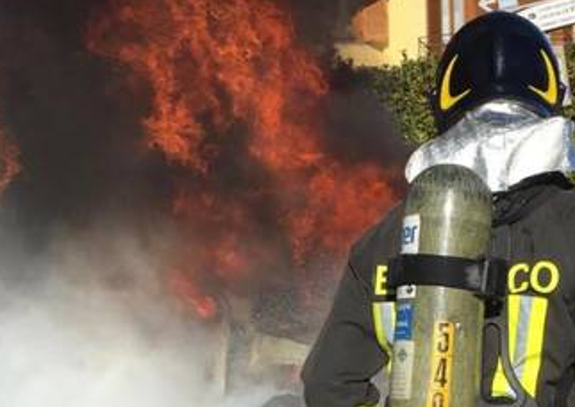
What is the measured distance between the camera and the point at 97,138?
6.39m

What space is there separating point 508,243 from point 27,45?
467 centimetres

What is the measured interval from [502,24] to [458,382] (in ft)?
2.83

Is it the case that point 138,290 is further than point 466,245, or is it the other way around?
point 138,290

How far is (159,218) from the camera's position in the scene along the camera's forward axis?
6.61 metres

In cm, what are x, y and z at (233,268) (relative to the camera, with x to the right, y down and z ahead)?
(-38, 46, 675)

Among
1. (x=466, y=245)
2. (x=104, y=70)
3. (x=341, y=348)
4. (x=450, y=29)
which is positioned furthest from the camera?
(x=450, y=29)

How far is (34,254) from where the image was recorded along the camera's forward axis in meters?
6.26

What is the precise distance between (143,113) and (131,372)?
1.68 metres

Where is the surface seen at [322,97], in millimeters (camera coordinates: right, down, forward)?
(264, -797, 7105)

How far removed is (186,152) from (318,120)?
3.73ft

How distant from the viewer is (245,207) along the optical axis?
267 inches

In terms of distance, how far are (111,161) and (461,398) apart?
494cm

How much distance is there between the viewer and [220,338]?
21.2ft

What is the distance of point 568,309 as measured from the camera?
191cm

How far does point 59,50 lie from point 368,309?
4.44m

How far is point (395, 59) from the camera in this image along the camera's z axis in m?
13.8

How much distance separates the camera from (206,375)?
249 inches

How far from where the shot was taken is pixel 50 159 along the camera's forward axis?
247 inches

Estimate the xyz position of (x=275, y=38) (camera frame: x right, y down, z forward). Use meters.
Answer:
(-0.08, -1.12, 6.48)

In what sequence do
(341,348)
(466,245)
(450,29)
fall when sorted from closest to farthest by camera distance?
1. (466,245)
2. (341,348)
3. (450,29)

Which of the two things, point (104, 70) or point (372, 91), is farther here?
point (372, 91)

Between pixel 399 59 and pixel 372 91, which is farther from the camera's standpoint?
pixel 399 59
